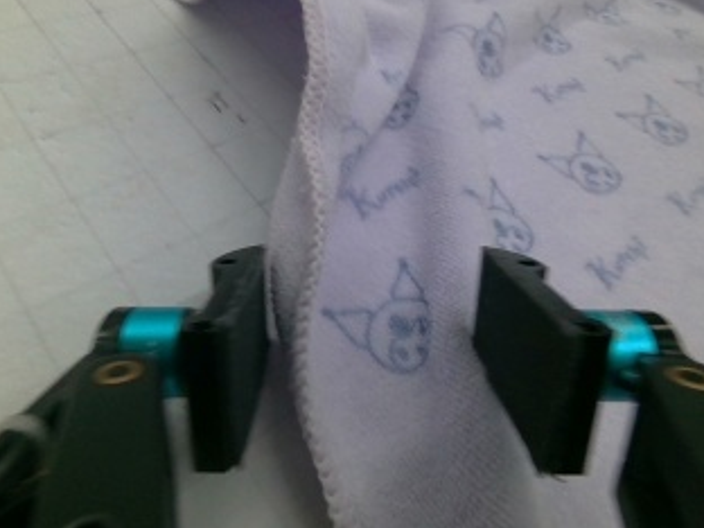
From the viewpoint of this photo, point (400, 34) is 15.8 centimeters away.
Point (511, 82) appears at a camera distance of 17.6 centimeters.
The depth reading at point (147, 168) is 12.6 centimeters.
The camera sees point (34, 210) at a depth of 11.1 centimeters.
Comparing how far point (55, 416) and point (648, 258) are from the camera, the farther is point (648, 258).
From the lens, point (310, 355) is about 8.9 centimeters away.
